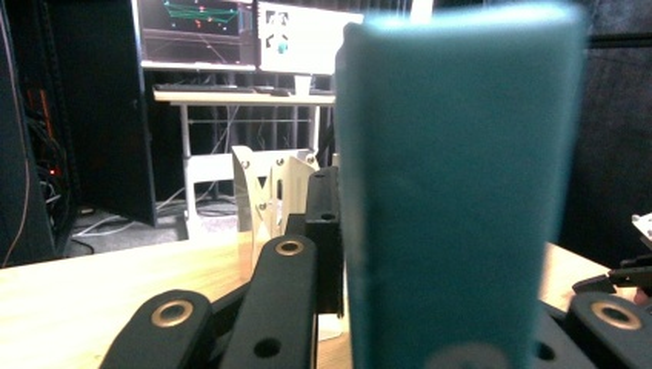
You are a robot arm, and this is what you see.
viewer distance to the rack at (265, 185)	42.0 cm
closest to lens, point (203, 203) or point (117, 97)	Point (117, 97)
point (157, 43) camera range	157.1 cm
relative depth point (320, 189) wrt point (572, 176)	-110.5 cm
